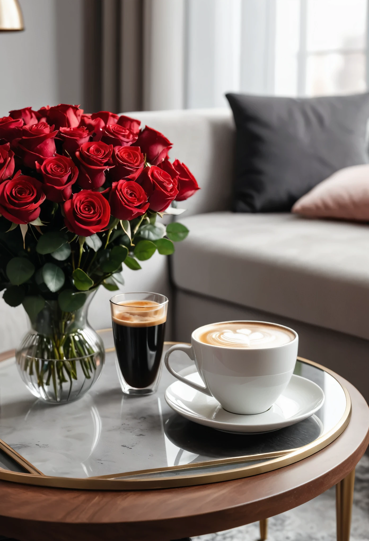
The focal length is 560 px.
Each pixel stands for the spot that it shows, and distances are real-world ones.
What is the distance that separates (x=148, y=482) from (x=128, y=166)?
14.4 inches

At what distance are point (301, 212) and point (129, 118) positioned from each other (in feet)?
3.95

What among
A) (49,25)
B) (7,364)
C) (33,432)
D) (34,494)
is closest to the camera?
(34,494)

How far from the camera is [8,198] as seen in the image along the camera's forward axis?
64 centimetres

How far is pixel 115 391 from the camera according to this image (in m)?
0.81

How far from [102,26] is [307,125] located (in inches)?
74.6

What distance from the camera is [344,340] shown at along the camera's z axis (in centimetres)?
138

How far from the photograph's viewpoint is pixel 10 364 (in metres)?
0.93

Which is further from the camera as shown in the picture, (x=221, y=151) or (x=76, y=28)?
(x=76, y=28)

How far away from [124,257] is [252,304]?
0.87 meters

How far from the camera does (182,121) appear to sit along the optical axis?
2041mm

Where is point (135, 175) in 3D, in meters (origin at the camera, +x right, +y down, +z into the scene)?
(-0.06, -0.12, 0.70)

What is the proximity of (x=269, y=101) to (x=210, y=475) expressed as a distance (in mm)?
1748

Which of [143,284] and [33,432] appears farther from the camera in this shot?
[143,284]

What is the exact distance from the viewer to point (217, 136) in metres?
2.13

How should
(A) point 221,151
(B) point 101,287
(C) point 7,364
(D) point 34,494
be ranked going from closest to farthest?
(D) point 34,494, (C) point 7,364, (B) point 101,287, (A) point 221,151

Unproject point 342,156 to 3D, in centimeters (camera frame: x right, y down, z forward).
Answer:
(57, -41, 204)

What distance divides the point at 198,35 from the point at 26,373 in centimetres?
273

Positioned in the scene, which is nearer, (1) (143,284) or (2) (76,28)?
(1) (143,284)

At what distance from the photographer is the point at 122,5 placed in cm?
325

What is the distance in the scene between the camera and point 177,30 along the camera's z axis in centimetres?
305

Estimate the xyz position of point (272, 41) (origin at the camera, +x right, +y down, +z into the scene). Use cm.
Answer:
(45, -116, 286)

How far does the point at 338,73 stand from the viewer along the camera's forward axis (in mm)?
2824
